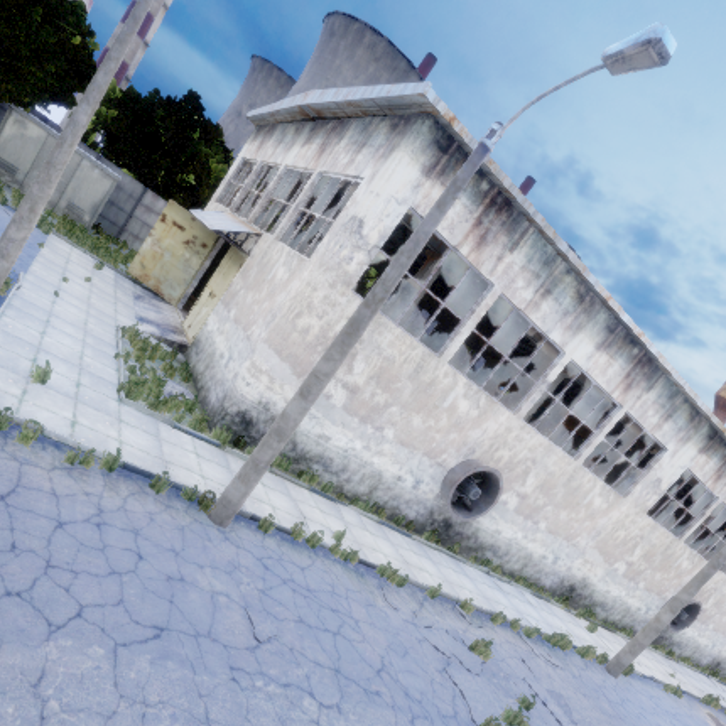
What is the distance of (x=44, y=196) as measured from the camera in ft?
42.4

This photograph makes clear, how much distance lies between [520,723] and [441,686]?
2.18 metres

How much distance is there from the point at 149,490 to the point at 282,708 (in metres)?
4.76

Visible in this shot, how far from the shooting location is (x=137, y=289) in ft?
82.0

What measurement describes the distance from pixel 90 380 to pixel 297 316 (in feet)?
17.7

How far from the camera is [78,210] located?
1111 inches

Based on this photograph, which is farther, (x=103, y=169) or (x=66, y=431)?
(x=103, y=169)

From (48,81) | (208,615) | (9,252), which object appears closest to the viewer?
(208,615)

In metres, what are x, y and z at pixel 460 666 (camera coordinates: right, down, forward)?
(2.19, 6.92, 11.80)

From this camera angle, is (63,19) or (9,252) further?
(63,19)

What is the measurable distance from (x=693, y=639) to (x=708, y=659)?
3.61 m

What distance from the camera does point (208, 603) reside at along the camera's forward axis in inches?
315

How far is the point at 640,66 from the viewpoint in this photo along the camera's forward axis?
27.1 feet

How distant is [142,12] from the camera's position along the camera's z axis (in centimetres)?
1267

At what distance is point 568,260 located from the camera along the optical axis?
17.0 m

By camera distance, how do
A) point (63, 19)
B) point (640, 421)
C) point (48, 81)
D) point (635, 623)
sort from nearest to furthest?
point (640, 421) < point (48, 81) < point (635, 623) < point (63, 19)

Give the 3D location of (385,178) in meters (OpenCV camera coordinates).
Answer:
(0.51, -4.52, 14.14)

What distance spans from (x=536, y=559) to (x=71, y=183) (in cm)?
2864

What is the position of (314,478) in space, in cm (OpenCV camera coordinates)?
(-152, 363, 1635)

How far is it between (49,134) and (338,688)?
28.9m

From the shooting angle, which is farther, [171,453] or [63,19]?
[63,19]

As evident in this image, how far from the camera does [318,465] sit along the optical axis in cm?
1634

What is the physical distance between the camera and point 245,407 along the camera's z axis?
1471 centimetres
